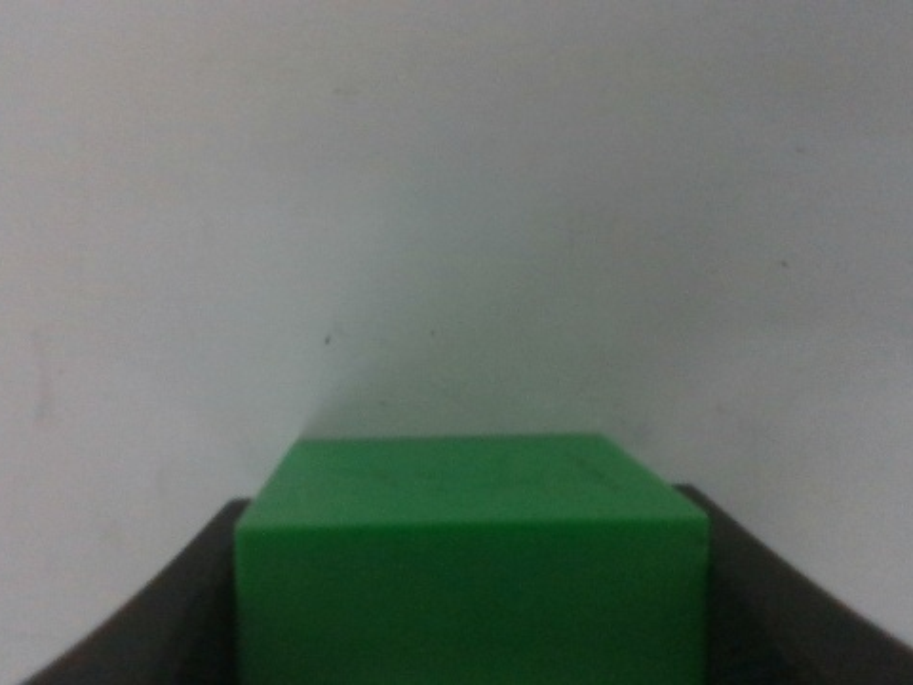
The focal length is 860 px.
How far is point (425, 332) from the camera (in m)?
0.138
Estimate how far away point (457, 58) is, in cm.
13.5
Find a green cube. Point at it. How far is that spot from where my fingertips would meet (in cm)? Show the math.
Where the fingertips would meet: pixel (466, 554), depth ≈ 11.9 cm
Green cube: pixel (457, 560), depth ≈ 9.3 cm
Forward = object depth − fingertip depth = 9.3 − 11.9 = -2.6 cm
Right of the fingertips ≈ -0.2 cm
Down from the fingertips ≈ -0.6 cm
Straight-line distance = √(forward² + right² + down²) = √((-2.6)² + (-0.2)² + (-0.6)²) = 2.7 cm
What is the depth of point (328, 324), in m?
0.137
